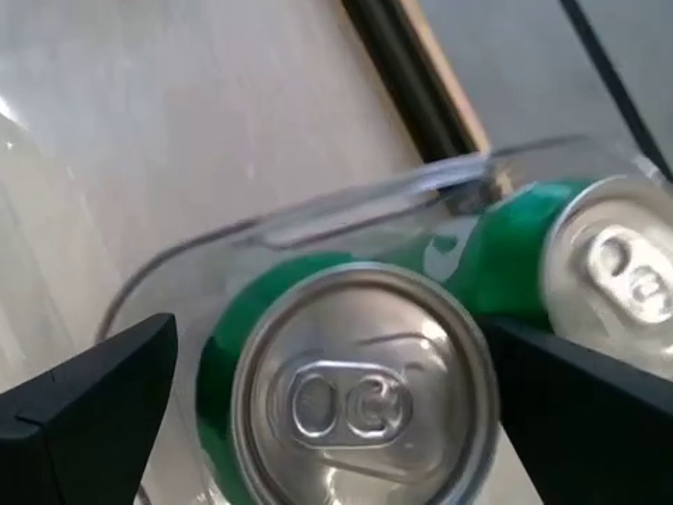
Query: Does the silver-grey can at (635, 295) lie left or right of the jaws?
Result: right
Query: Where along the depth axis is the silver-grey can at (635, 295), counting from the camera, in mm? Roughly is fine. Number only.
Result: 108
